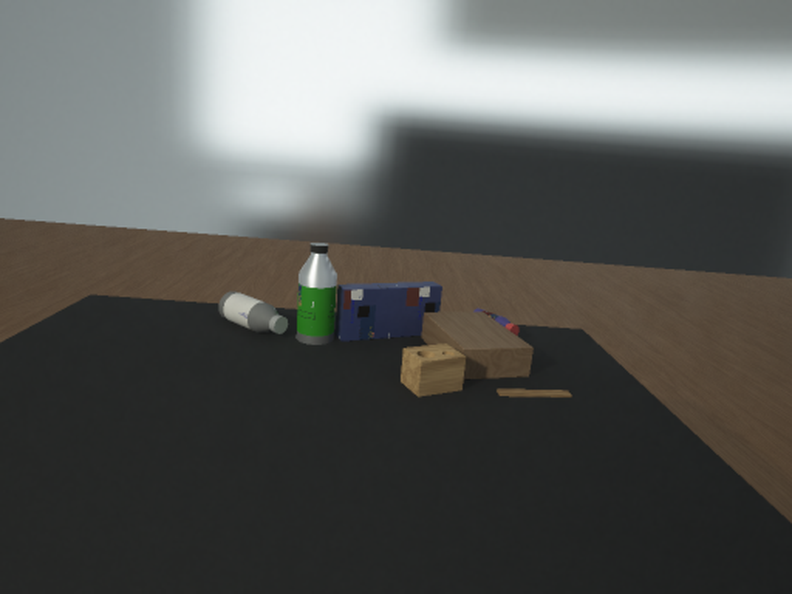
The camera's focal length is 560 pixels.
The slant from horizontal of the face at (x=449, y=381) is 90 degrees.
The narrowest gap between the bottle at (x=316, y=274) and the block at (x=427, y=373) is 18.3cm.
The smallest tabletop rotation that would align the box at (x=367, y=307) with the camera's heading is 64 degrees.
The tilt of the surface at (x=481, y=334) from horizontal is 0 degrees.
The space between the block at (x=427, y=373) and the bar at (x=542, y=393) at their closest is 5.2cm.
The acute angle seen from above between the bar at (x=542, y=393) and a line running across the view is 8 degrees.
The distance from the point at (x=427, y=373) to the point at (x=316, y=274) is 26.5cm.
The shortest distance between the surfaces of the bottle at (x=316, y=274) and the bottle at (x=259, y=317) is 1.5cm.
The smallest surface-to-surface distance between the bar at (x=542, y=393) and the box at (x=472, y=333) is 4.5cm.
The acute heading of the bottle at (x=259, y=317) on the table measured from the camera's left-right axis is 40 degrees.
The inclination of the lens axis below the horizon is 15 degrees.
